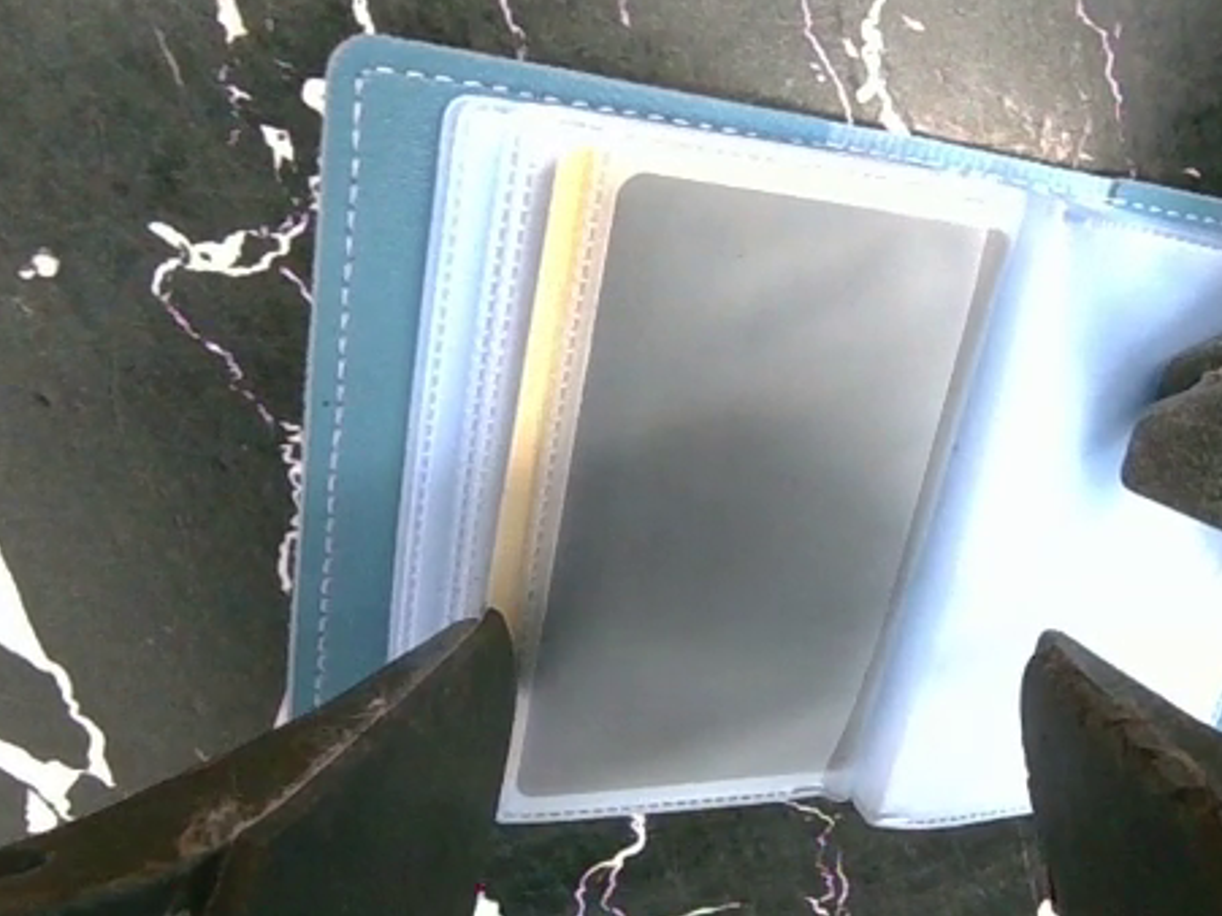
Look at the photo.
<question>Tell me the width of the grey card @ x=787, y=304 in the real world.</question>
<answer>50 mm</answer>
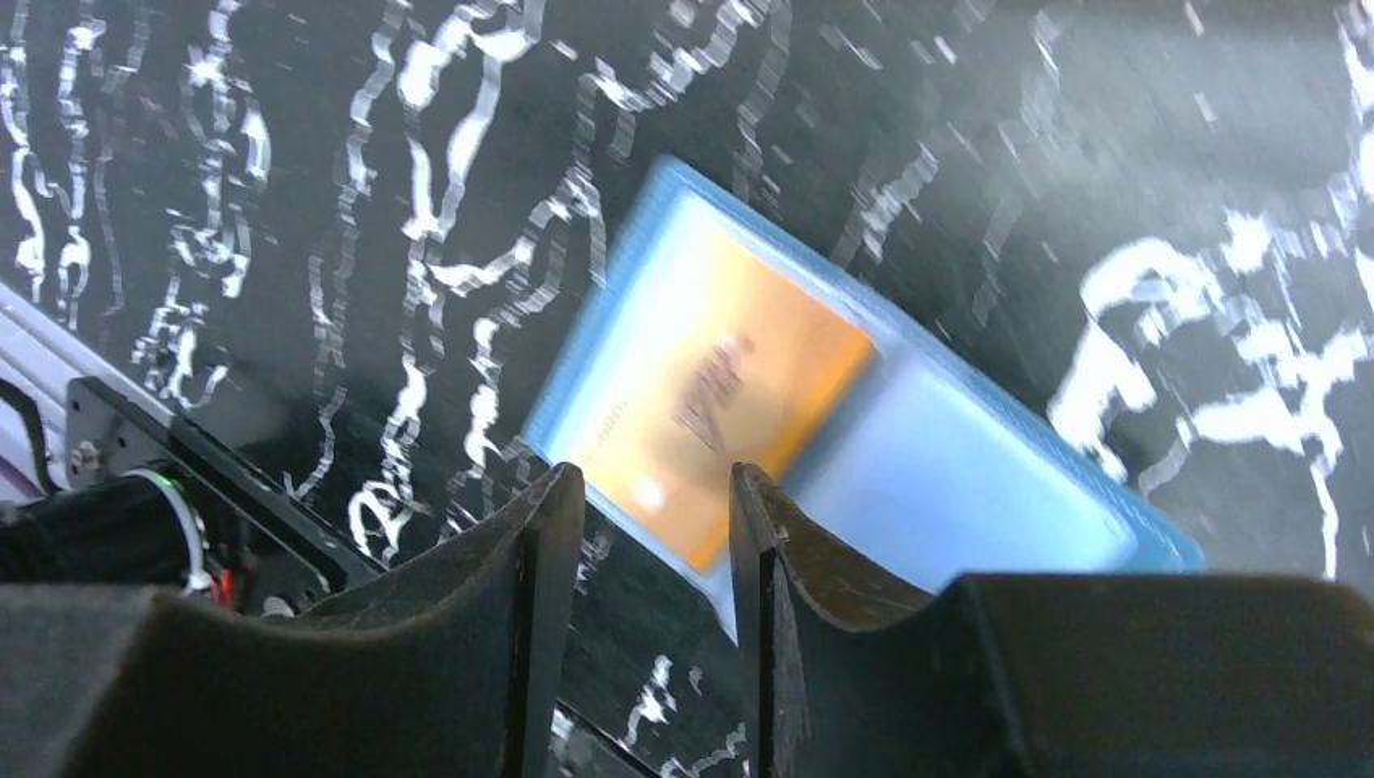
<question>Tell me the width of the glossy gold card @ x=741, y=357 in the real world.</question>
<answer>55 mm</answer>
